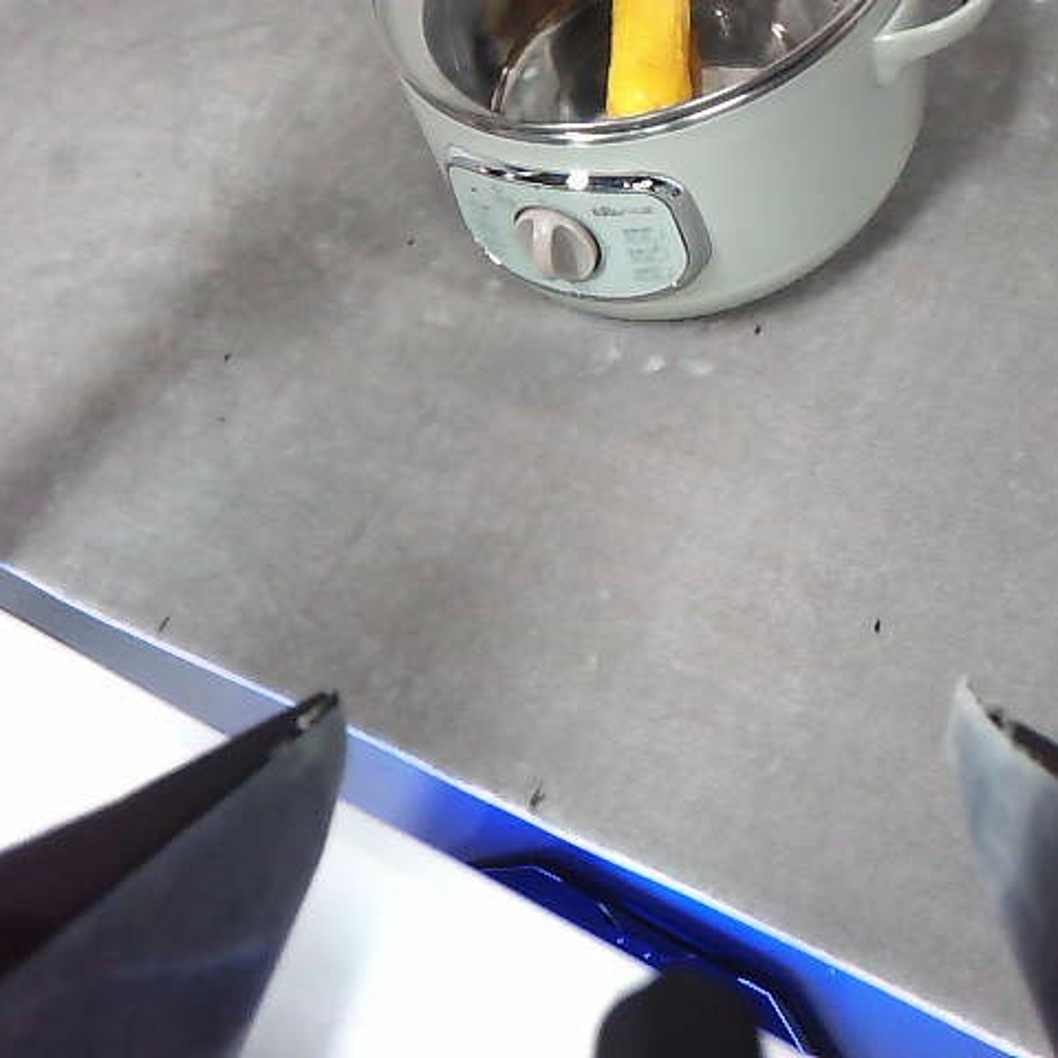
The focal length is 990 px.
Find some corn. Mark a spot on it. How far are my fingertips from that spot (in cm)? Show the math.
Where the fingertips would meet: at (664, 717), depth: about 13.4 cm
Corn: at (651, 51), depth: about 47.1 cm
Forward = object depth - fingertip depth = 47.1 - 13.4 = 33.7 cm
Right of the fingertips: about -0.7 cm
Down from the fingertips: about -25.0 cm
Total distance = sqrt(forward^2 + right^2 + down^2) = sqrt(33.7^2 + (-0.7)^2 + (-25.0)^2) = 42.0 cm
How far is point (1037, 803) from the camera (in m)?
0.110
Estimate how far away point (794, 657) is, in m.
0.420
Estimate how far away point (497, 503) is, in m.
0.481
